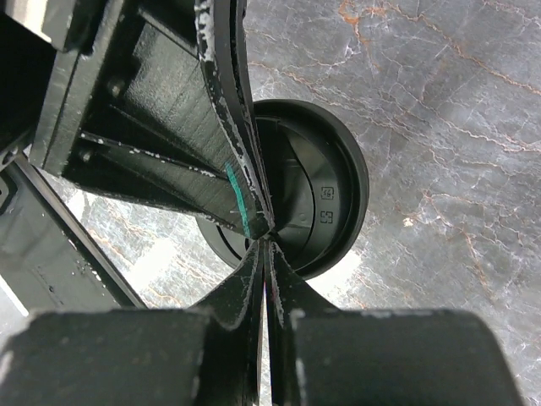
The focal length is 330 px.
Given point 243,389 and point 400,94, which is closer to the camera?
point 243,389

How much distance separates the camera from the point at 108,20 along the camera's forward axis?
69 mm

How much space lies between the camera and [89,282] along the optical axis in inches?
13.32

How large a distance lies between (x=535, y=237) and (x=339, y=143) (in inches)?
6.19

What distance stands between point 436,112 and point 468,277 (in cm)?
11.1

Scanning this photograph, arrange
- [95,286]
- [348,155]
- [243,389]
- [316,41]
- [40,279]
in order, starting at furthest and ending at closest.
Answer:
1. [40,279]
2. [95,286]
3. [316,41]
4. [348,155]
5. [243,389]

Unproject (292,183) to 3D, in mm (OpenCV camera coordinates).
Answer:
(10, -8, 138)

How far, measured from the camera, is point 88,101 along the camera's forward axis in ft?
0.273

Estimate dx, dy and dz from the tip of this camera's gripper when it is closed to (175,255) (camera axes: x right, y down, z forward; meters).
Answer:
(-0.082, 0.025, 0.148)

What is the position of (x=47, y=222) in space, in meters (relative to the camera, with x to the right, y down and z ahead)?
(-0.233, 0.020, 0.344)

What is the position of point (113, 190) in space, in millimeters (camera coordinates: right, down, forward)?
(-53, -4, 113)

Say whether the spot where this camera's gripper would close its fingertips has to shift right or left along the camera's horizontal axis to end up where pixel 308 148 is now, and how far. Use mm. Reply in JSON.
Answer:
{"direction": "right", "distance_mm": 18}

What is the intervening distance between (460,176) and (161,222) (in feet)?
0.779

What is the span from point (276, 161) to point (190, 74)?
56 millimetres

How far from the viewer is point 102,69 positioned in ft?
0.256

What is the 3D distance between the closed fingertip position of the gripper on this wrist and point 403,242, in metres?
0.126

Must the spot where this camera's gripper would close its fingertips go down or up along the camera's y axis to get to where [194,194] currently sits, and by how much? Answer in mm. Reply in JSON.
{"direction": "up", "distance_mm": 24}

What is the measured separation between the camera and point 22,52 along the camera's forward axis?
0.088 metres

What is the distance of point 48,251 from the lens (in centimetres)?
35.0

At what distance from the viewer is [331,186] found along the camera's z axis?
13.5 cm

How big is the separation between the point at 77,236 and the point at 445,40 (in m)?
0.359

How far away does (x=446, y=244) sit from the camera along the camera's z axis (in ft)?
0.726

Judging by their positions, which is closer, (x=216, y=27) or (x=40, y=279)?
(x=216, y=27)

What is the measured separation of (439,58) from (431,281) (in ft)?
0.481

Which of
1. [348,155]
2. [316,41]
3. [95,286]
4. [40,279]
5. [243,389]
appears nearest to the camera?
[243,389]

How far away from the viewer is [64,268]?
0.347 metres
